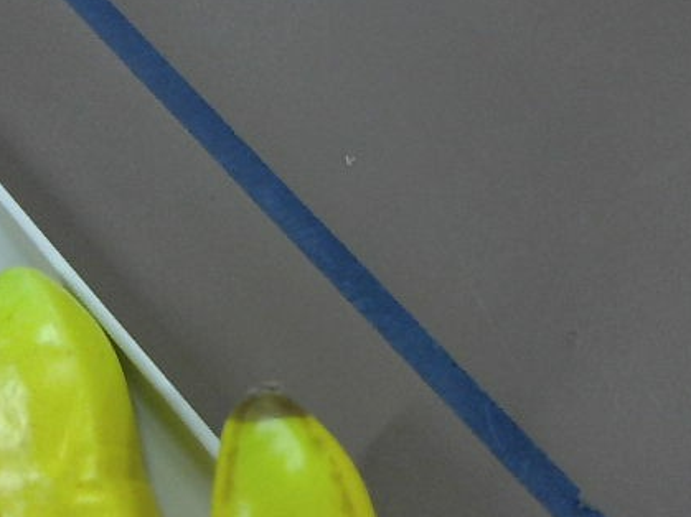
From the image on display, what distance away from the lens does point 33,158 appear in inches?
8.59

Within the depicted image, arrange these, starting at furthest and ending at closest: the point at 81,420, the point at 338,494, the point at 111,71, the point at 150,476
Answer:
the point at 111,71
the point at 150,476
the point at 81,420
the point at 338,494

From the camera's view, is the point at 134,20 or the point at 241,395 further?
the point at 134,20

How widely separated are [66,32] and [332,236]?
0.337 ft

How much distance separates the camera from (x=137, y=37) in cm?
22.8

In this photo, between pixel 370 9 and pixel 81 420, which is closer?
pixel 81 420

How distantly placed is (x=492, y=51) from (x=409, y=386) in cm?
10.4

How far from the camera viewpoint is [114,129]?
0.725 feet

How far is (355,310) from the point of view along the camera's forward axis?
210mm

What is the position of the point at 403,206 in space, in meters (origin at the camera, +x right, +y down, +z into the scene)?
(0.016, -0.015, 0.218)

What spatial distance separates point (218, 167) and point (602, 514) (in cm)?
13.8

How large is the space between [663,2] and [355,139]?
4.22 inches

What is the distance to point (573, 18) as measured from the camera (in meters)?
0.23

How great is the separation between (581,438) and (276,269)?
9.2 cm

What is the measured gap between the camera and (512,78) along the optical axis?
0.23 metres

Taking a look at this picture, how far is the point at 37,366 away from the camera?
17.8 centimetres

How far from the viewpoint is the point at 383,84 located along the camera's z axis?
0.23 meters

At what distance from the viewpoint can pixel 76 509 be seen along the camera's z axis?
17.0 cm

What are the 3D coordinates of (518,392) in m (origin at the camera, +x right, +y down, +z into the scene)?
(0.046, 0.036, 0.206)

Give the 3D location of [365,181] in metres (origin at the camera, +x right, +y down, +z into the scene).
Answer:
(0.006, -0.022, 0.219)

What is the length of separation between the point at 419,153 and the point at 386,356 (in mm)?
59

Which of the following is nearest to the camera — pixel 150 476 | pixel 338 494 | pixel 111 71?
pixel 338 494

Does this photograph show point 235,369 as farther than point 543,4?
No
